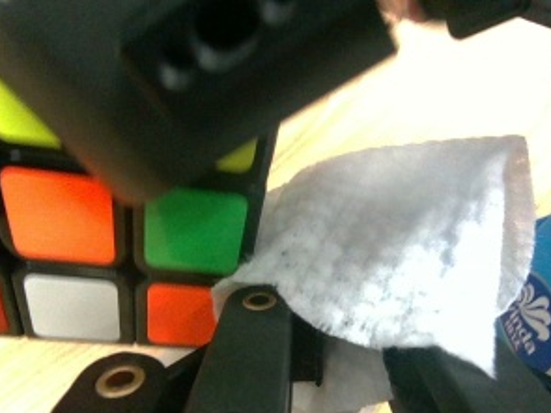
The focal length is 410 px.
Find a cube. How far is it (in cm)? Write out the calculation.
Location: (79, 225)
Endpoints: (5, 211), (114, 222)
Apparent span = √((114 − 5)² + (222 − 211)²) = 110 px
Real span ≈ 1.3 cm
Distance from the camera = focal length × real span ÷ apparent span = 410 × 1.3 ÷ 110 = 4.8 cm
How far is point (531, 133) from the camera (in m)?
0.249
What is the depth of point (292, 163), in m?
0.218
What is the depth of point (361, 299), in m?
0.083
